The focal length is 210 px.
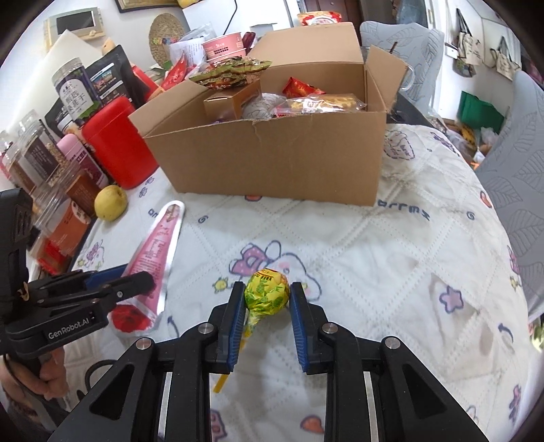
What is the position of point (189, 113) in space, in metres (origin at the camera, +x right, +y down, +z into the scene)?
(-0.107, -0.162, 0.238)

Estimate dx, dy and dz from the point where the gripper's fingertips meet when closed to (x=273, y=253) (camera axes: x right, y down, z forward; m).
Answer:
(0.004, -0.020, 0.036)

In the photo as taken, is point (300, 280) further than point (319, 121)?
Yes

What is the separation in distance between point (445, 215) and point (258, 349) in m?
0.188

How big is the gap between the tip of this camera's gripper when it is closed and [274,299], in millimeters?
25

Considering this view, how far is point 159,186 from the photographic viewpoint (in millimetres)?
278

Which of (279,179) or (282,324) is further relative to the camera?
(279,179)

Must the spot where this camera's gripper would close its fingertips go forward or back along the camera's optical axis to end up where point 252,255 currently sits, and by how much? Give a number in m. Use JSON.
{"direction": "forward", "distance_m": 0.039}

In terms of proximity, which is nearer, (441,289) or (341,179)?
(441,289)

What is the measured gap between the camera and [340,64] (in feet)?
0.763

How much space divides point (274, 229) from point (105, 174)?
42.7cm

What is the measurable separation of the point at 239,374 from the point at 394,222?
0.163 meters

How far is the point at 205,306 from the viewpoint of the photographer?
149 millimetres

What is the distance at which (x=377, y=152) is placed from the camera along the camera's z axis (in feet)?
0.405

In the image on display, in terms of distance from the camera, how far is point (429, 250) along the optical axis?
0.415 feet

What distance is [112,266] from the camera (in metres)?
0.208

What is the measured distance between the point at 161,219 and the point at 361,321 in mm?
224

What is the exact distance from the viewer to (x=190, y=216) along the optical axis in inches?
8.52

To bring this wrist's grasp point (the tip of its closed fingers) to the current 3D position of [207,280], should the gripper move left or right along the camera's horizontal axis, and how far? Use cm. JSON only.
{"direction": "left", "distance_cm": 5.0}

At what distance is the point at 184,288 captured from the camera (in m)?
0.164

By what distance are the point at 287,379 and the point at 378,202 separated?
0.157 metres

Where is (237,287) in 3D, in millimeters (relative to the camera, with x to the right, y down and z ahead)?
(-16, 30, 112)

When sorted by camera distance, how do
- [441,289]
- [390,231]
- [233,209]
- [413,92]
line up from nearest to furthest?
[441,289]
[390,231]
[233,209]
[413,92]

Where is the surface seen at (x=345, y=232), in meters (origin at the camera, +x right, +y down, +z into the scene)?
(0.063, 0.000, 0.160)

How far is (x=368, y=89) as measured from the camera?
8.64 inches

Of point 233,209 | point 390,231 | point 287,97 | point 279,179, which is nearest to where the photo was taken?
point 390,231

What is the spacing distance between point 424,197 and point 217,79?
28.4cm
